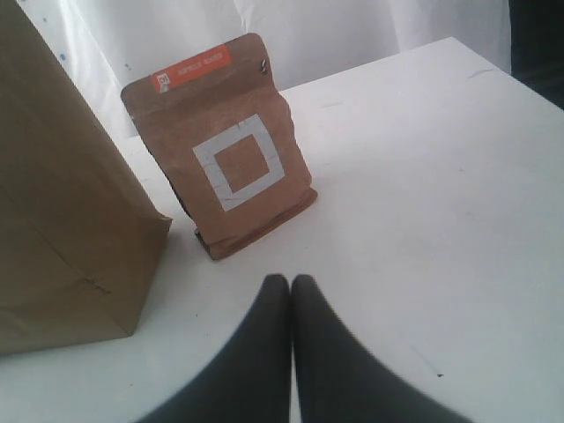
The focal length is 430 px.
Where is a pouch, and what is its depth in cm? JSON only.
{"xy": [225, 150], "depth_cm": 38.5}
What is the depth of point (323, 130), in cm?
58.6
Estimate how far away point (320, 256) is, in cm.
38.5
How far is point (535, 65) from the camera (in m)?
0.89
